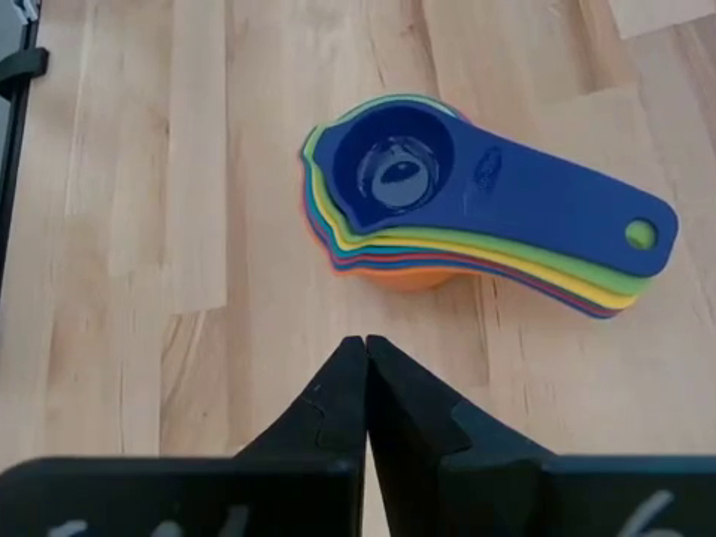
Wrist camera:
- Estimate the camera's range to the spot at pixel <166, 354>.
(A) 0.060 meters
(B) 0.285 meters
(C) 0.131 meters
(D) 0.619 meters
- B
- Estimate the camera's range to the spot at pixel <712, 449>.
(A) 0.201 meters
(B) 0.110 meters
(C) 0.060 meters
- A
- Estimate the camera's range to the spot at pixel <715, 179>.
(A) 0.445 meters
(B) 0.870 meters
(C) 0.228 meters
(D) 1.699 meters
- C
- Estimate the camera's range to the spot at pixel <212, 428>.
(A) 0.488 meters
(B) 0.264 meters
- B
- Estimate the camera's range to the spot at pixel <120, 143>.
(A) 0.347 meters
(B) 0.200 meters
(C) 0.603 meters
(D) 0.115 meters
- A
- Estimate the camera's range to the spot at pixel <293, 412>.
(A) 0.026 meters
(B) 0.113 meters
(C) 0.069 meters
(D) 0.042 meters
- C
